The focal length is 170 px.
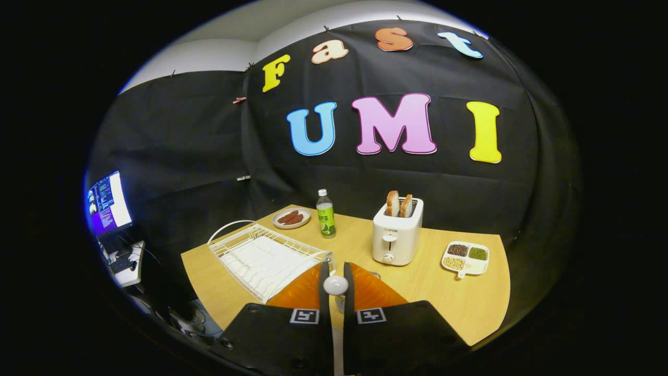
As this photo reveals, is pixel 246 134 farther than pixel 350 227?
Yes

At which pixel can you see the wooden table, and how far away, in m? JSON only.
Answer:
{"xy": [460, 293], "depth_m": 0.265}

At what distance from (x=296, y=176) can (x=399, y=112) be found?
663mm

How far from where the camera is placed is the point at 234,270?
0.42m

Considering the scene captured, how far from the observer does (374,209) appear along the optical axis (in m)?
0.79

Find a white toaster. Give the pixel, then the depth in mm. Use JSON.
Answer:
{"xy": [397, 237], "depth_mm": 395}

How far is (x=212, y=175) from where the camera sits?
869mm

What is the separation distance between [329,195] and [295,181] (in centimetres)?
23.4

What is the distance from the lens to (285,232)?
0.70 m

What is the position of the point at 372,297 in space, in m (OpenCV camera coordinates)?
(0.020, 0.071, 0.084)

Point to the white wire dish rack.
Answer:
(261, 258)

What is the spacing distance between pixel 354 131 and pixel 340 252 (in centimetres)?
57.0

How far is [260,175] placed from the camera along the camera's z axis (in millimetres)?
1084

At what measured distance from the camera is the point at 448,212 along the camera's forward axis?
63.3 centimetres

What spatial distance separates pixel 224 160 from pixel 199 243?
0.66 metres

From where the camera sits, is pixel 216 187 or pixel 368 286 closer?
pixel 368 286

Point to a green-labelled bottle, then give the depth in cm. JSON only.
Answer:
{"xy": [326, 213], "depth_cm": 59.7}

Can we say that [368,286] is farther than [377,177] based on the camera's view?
No

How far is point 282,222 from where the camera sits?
768mm

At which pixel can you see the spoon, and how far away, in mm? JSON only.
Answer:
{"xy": [336, 284], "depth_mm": 98}

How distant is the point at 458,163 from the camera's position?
1.821ft

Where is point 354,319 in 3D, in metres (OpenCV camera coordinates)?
(0.008, 0.072, 0.063)
